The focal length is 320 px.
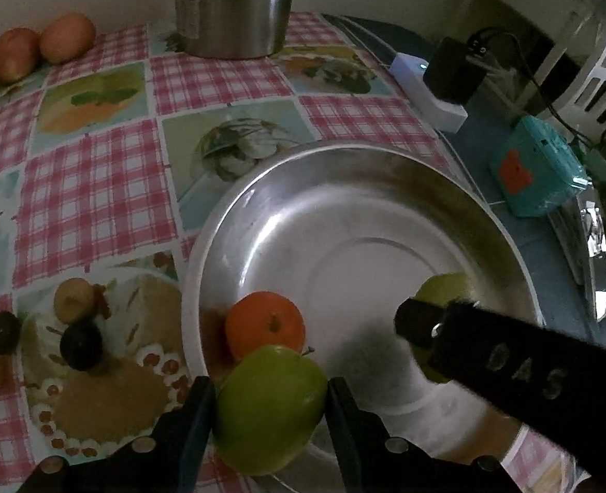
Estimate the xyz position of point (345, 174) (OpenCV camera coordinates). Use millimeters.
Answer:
(30, -51, 219)

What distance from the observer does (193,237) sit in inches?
7.47

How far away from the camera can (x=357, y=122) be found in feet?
0.917

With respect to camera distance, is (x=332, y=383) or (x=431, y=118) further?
(x=431, y=118)

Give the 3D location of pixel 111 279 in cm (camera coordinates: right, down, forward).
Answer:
(-11.4, 1.7, 16.6)

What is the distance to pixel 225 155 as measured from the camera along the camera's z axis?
227mm

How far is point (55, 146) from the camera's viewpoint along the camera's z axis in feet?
0.668

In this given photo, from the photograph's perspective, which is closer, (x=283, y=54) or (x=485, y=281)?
(x=485, y=281)

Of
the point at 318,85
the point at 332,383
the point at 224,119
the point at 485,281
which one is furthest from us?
the point at 318,85

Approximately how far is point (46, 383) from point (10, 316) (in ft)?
0.157

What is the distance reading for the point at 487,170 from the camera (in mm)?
305

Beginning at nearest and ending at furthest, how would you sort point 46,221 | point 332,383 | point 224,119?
point 332,383 → point 46,221 → point 224,119

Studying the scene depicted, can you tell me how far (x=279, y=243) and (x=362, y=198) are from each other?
0.243 ft

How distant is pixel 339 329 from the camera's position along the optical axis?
182 millimetres

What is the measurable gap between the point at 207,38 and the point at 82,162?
18.7 centimetres

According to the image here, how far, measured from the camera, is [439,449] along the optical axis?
15.6 cm

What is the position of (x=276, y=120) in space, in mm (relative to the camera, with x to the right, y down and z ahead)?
(-20, -108, 257)

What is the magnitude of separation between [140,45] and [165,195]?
0.260 meters

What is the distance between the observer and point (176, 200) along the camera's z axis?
0.201 m

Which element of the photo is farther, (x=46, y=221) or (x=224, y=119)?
(x=224, y=119)

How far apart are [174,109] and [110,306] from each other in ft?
0.582

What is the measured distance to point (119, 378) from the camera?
141 mm

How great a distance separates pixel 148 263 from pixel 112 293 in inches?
1.15
